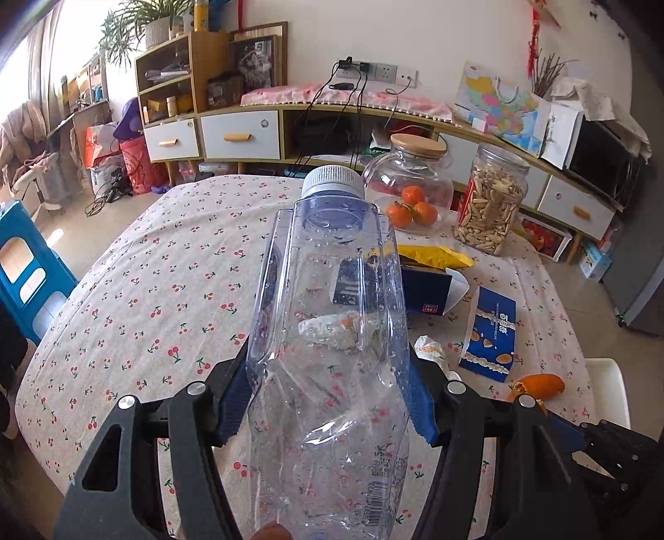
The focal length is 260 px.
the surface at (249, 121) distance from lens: 81.7 centimetres
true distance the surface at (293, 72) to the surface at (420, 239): 105.4 centimetres
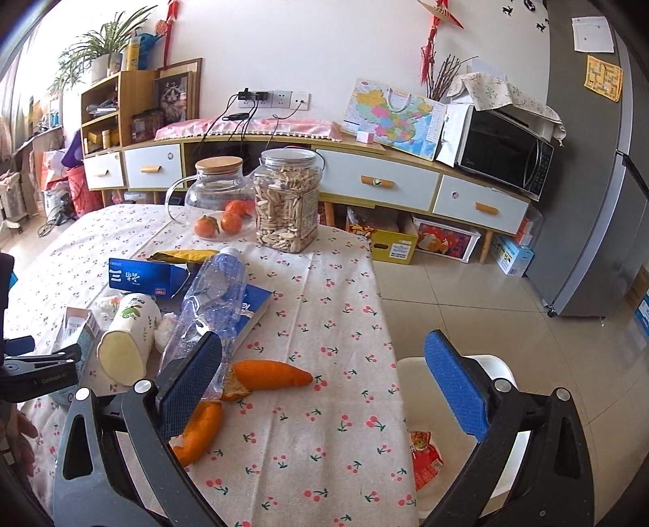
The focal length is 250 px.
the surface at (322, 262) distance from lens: 38.4 centimetres
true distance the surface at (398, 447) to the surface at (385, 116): 110.9 centimetres
